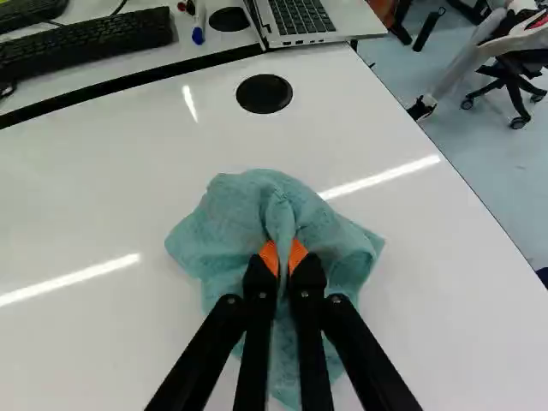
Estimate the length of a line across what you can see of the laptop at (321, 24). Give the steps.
Physical size ~ 24.2 cm
Edge pixels: (251, 24), (382, 24)
Size in the image = 382 - 251 = 131 px
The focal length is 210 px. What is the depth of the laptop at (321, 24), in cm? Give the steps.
Depth = focal length * physical size / size in the image = 210 * 24.2 / 131 = 38.8 cm
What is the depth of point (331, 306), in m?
0.119
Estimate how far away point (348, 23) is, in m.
0.371
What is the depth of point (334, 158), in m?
0.273
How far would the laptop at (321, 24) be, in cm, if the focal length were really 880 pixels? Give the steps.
Depth = focal length * physical size / size in the image = 880 * 24.2 / 131 = 162.6 cm
